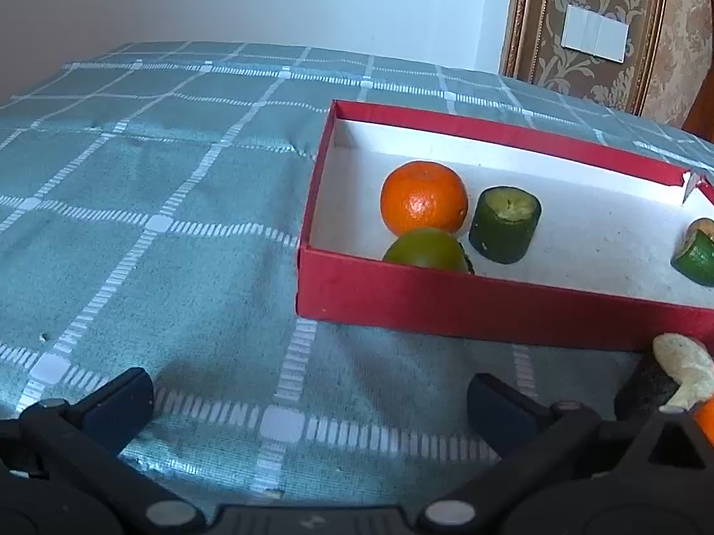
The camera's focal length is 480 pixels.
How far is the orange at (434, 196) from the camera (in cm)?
23.4
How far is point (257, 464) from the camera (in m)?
0.135
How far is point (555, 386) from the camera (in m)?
0.167
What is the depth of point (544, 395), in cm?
16.3
